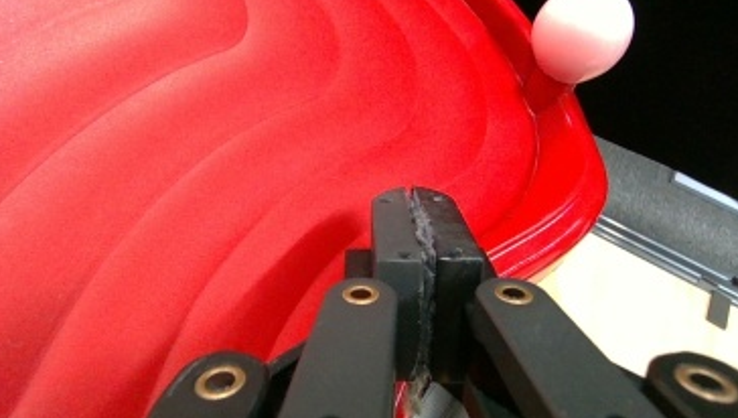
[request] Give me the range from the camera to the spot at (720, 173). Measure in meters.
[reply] The spot at (720, 173) sits about 0.716 meters away.
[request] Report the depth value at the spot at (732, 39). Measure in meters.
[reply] The camera is 0.572 meters from the spot at (732, 39).
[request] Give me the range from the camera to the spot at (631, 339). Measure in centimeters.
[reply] 46.1 centimeters from the camera.
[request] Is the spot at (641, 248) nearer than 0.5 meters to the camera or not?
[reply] no
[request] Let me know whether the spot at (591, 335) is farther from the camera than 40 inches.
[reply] no
